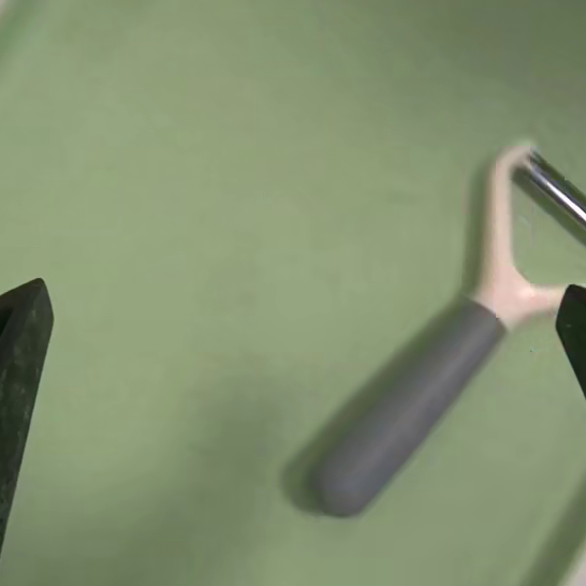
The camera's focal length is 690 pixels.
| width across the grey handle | 0.8 in |
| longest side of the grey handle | 3.3 in |
